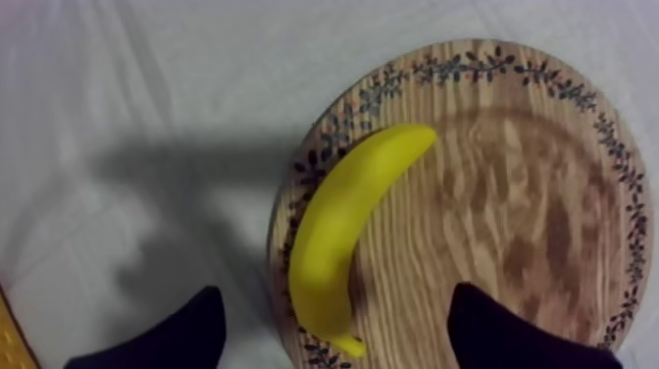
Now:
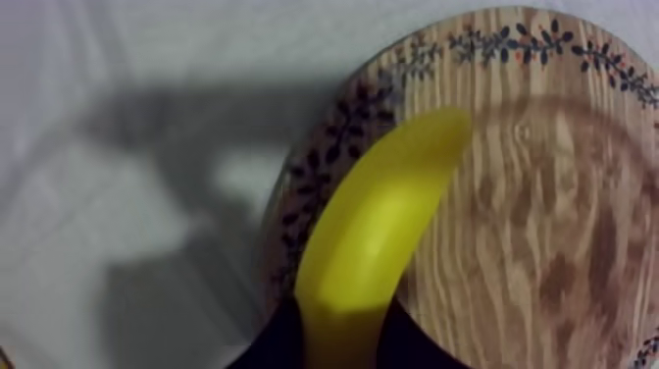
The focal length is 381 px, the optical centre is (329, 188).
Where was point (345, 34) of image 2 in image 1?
[338, 66]
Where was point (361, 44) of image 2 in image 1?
[350, 74]
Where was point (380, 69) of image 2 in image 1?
[361, 91]
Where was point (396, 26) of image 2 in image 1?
[377, 59]
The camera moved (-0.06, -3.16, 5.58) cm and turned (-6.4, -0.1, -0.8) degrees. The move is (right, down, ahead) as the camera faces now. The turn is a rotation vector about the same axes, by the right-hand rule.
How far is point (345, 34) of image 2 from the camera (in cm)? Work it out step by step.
Same point in image 1: (338, 66)
Lens distortion: too large to triangulate
Depth by eye: about 19.1 cm
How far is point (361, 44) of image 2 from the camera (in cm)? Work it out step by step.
Same point in image 1: (350, 74)
Lens distortion: too large to triangulate
Depth by eye: about 19.2 cm
